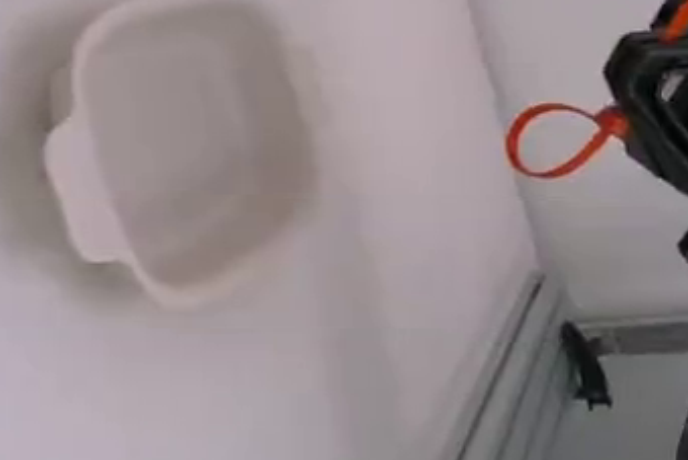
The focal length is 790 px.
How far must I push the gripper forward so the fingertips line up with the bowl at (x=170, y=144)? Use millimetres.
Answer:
317 millimetres
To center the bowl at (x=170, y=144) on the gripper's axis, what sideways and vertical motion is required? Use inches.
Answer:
left 2.6 inches, then down 4.7 inches
